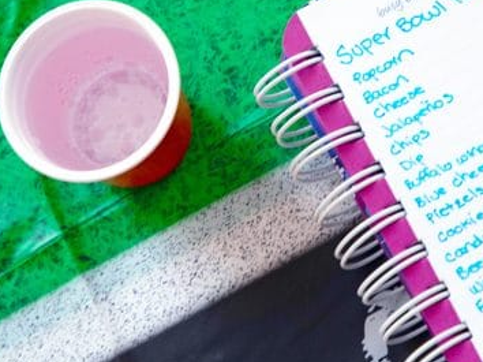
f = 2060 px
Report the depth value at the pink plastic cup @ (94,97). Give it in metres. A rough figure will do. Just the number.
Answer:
0.60
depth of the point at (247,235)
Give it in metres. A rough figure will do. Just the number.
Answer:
0.61
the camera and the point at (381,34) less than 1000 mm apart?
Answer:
Yes
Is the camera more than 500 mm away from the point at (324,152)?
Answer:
Yes
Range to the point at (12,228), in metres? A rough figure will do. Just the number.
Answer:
0.61
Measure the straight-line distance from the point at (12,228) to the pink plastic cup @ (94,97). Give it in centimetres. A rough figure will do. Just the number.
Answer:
5
